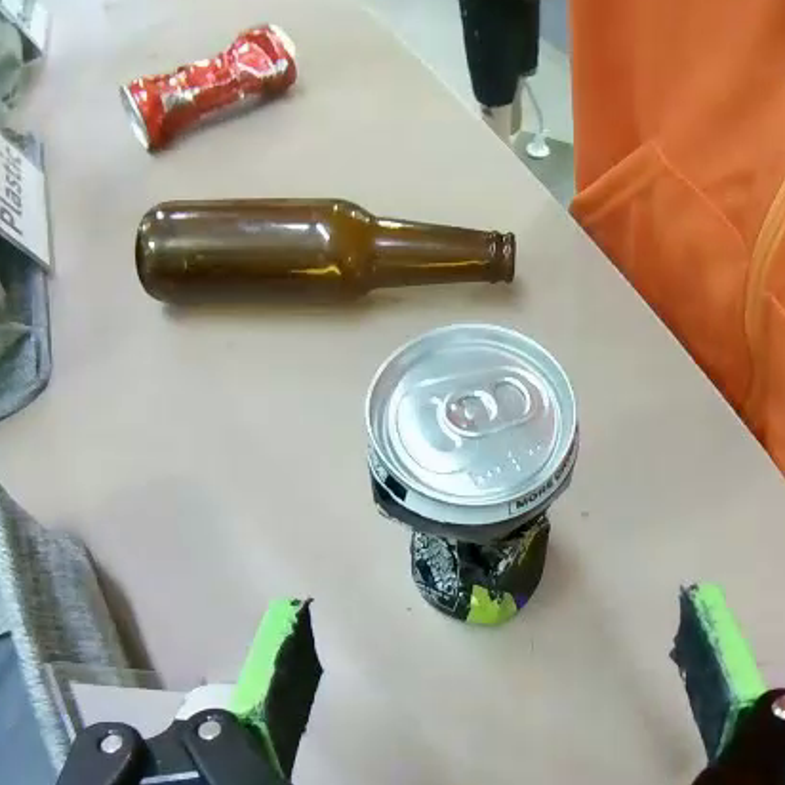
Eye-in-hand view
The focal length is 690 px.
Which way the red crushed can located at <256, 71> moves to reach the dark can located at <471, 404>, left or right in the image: right.
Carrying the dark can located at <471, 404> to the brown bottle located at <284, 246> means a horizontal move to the left in the frame.
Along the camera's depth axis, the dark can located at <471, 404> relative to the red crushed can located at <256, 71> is closer.
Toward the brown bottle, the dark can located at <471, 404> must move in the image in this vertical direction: up.
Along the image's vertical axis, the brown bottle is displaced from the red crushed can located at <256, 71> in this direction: down.
